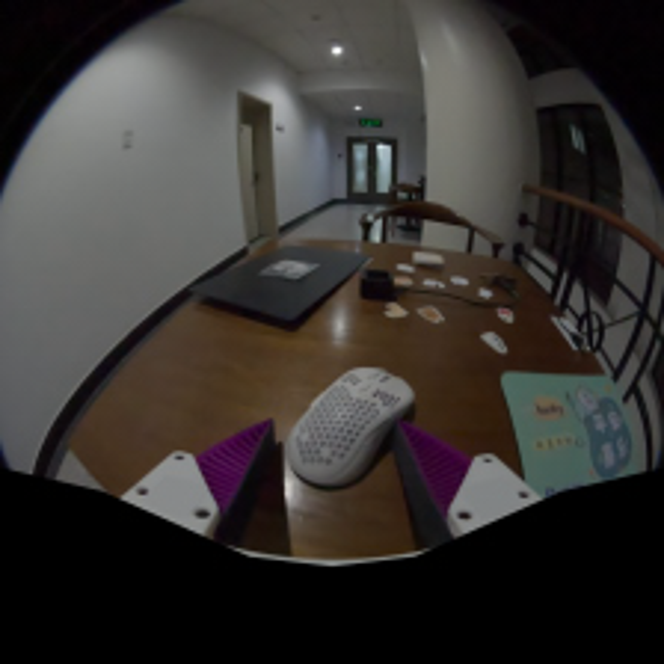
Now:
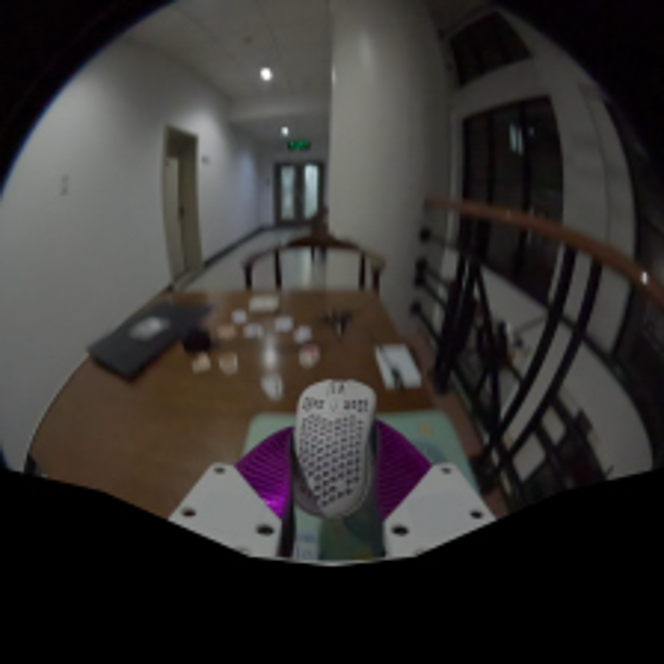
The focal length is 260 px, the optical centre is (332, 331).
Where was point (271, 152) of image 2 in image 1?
[342, 127]
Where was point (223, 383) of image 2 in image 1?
[437, 335]
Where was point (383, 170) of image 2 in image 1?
[486, 151]
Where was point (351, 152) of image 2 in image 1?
[452, 129]
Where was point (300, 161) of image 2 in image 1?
[373, 138]
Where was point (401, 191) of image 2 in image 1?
[503, 173]
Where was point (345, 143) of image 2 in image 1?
[445, 120]
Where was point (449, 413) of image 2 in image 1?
hidden
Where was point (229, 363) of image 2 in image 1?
[430, 312]
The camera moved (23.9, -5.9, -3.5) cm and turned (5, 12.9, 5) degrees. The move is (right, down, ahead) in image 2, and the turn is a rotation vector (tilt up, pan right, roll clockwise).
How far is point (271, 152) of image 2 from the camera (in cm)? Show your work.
Match in image 1: (342, 127)
Lens distortion: too large to triangulate
Estimated depth ≈ 558.0 cm
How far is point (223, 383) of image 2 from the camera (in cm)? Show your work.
Match in image 1: (437, 335)
Lens distortion: too large to triangulate
Estimated depth ≈ 38.0 cm
